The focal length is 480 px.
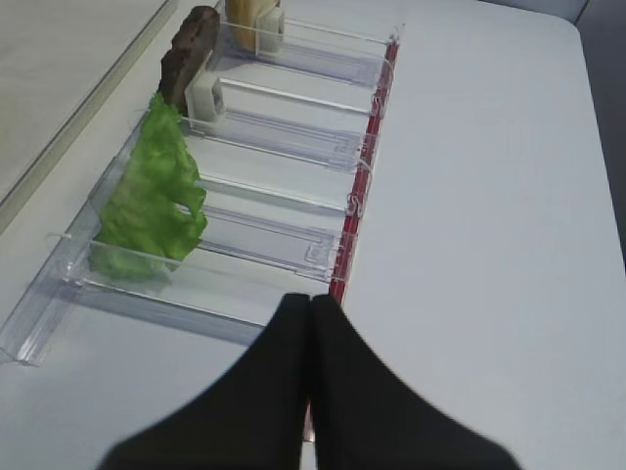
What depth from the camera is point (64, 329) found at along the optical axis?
0.291 meters

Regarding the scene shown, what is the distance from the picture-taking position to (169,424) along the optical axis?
0.062m

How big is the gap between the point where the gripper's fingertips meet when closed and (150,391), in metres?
0.192

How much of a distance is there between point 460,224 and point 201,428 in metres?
0.331

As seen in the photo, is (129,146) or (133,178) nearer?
(133,178)

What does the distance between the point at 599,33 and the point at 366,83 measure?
0.303 m

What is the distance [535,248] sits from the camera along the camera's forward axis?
360mm

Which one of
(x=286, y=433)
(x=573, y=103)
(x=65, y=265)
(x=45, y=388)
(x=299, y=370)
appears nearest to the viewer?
(x=286, y=433)

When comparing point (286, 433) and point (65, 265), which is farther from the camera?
point (65, 265)

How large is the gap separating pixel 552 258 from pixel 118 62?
1.285ft

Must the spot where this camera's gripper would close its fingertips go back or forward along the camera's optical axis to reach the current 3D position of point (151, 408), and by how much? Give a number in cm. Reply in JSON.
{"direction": "forward", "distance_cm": 14.6}

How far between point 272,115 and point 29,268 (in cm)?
22.0

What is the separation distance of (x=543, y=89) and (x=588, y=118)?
0.051 meters

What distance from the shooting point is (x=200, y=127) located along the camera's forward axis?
397 mm

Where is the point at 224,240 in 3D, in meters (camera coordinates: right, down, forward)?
(-0.065, 0.014, 0.338)

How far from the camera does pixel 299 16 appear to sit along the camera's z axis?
20.28 inches

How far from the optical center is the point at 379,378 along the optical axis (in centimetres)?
7.8

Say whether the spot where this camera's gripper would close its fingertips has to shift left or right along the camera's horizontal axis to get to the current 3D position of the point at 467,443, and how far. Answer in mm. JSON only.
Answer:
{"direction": "right", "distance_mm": 19}

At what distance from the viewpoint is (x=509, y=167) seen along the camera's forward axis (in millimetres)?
407

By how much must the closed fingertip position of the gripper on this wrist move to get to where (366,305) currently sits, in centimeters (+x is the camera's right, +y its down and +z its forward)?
(3.4, 3.1, 19.6)

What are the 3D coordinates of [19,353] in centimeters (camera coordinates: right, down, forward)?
(-17.2, 7.8, 27.9)

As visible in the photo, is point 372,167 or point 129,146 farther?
point 372,167

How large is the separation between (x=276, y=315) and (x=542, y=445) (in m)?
0.247

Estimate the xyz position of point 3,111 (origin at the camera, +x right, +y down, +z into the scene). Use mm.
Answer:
(-252, -88, 388)

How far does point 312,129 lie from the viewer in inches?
16.28

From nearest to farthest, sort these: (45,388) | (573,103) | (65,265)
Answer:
(45,388) < (65,265) < (573,103)

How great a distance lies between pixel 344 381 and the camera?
7.7 centimetres
